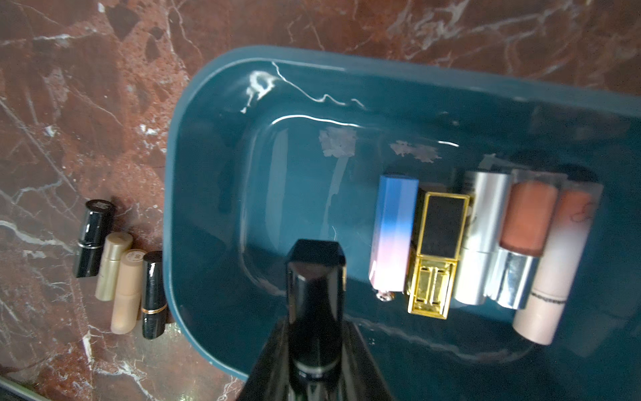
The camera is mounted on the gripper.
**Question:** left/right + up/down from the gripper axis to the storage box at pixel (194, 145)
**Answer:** Left: 6.5 centimeters, then up: 5.8 centimeters.

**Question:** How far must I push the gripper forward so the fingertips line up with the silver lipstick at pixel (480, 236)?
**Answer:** 4.6 centimeters.

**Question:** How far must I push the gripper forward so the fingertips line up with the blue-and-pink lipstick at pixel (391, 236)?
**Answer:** 5.6 centimeters.

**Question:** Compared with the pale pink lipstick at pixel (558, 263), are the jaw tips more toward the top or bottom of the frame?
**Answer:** Bottom.

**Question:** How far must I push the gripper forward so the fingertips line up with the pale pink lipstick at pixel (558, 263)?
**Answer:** 3.6 centimeters.

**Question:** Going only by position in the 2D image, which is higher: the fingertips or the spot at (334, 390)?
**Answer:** The fingertips.

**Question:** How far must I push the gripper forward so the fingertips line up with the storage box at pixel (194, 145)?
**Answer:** 5.9 centimeters.

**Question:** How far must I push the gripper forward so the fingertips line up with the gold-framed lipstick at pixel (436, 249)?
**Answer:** 4.7 centimeters.

